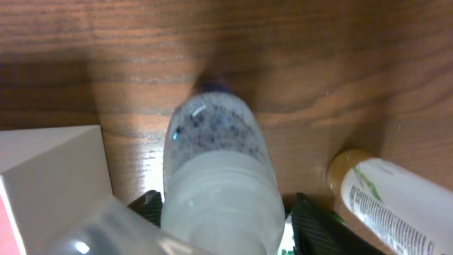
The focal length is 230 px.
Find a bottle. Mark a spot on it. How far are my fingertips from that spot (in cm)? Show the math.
Where the fingertips would meet: at (223, 211), depth ≈ 9.5 cm
Bottle: at (401, 205), depth ≈ 13.3 cm
Forward = object depth - fingertip depth = 13.3 - 9.5 = 3.8 cm
Right of the fingertips ≈ 10.4 cm
Down from the fingertips ≈ 1.1 cm
Distance = √(forward² + right² + down²) = √(3.8² + 10.4² + 1.1²) = 11.1 cm
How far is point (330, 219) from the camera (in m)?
0.069
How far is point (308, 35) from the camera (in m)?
0.180
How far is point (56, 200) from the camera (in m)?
0.130
